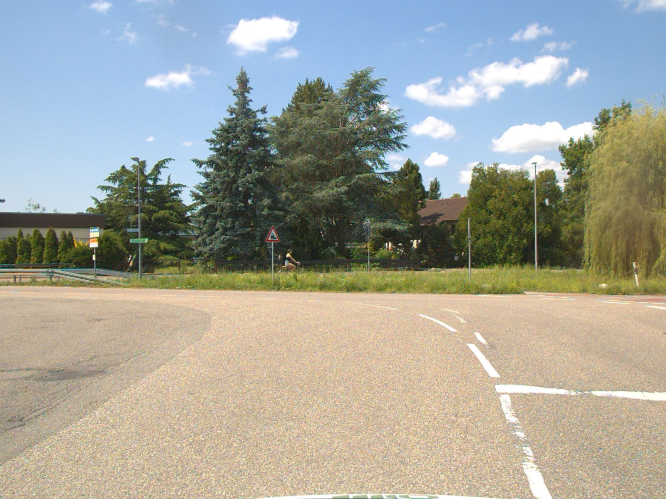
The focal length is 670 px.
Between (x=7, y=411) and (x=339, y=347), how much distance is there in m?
4.78

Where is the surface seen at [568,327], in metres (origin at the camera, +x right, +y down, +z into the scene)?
(4.41, 1.40, 12.49)

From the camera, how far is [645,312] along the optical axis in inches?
596

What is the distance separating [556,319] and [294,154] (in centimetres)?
4650

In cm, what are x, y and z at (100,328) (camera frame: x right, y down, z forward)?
(-431, 139, 1256)

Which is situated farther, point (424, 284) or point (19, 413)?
point (424, 284)

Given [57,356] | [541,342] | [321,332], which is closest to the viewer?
[57,356]

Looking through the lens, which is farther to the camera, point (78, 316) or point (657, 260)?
point (657, 260)

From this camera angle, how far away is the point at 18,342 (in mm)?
11215

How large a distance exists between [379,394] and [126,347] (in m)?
5.16

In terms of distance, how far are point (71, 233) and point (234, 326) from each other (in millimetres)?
37608

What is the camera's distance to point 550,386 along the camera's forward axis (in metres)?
7.39

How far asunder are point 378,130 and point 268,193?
1285 cm

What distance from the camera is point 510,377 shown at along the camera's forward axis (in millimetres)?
7811

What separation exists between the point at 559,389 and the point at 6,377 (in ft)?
21.0

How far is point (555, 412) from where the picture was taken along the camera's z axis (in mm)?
6246

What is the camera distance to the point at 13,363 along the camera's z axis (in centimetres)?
917

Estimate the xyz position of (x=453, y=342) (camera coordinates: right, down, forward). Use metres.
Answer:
(1.90, 1.41, 10.56)

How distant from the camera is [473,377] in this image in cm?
775

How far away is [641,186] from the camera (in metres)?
35.8

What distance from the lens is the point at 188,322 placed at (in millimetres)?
13558

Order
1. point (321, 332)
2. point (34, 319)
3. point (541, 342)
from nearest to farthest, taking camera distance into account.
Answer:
point (541, 342) < point (321, 332) < point (34, 319)

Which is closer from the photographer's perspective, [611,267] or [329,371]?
[329,371]
